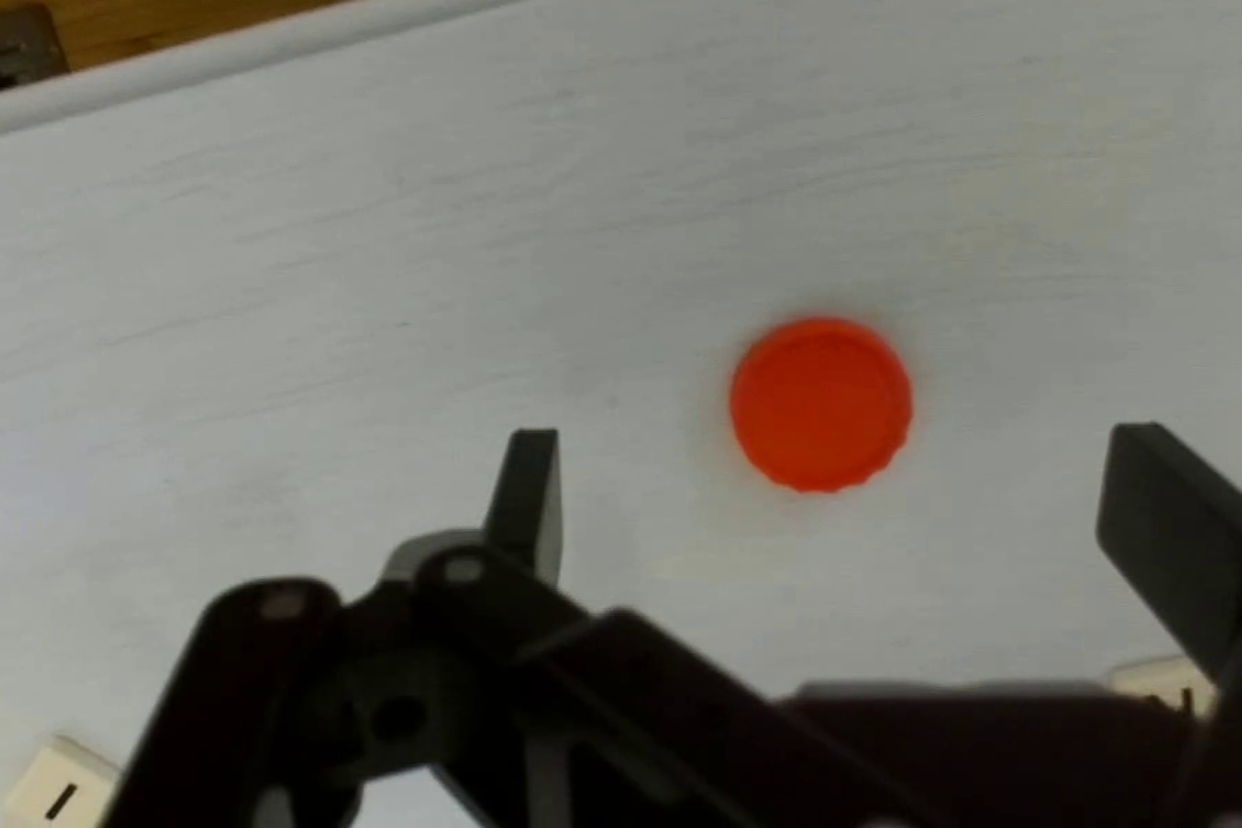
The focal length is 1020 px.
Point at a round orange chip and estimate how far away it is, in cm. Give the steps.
Pixel: (823, 405)
Edges: (729, 405), (913, 405)
Apparent span = 913 - 729 = 184 px
Actual span ≈ 3.3 cm
Depth = focal length * actual span / apparent span = 1020 * 3.3 / 184 = 18.3 cm
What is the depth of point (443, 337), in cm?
18.4
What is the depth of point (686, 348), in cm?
18.4
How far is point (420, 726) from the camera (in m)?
0.116
